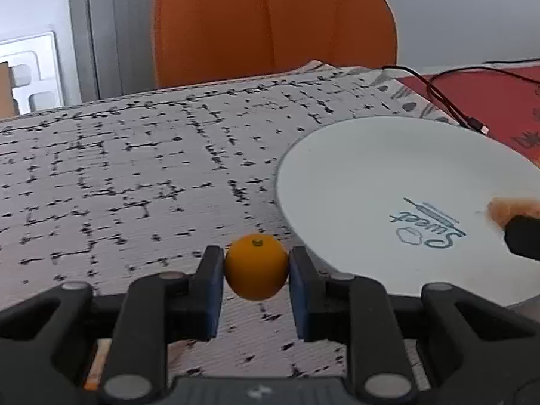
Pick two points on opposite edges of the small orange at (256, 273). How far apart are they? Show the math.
True span ≈ 2.1 cm
Edge pixels: (256, 234), (256, 300)
Apparent span = 300 - 234 = 66 px
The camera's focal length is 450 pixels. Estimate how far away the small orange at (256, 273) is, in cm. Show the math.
Distance from the camera = focal length × true span / apparent span = 450 × 2.1 / 66 = 14.3 cm
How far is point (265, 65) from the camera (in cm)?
78.5
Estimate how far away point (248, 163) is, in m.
0.356
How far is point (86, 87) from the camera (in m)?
1.609
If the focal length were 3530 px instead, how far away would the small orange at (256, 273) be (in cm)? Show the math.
Distance from the camera = focal length × true span / apparent span = 3530 × 2.1 / 66 = 112.3 cm
